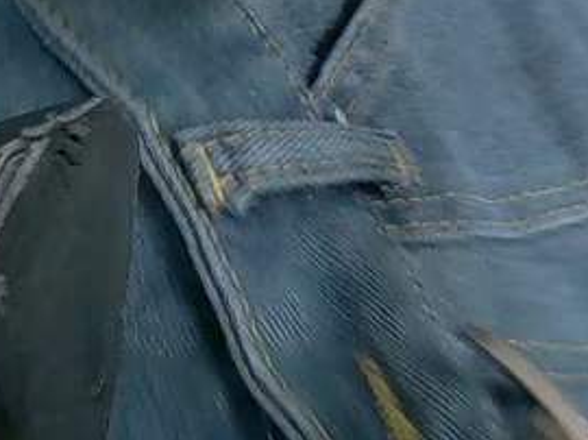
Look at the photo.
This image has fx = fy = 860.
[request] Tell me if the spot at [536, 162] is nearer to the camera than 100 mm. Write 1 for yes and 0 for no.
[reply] 0
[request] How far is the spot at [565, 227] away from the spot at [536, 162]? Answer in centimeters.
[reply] 1.6 cm
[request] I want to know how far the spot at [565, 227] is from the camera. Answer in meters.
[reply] 0.172 m.
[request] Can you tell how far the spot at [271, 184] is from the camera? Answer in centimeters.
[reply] I'd estimate 13.7 cm.
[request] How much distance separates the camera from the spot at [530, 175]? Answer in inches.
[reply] 6.9 in or so.
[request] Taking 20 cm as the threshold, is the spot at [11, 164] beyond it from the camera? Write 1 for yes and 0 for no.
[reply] 0
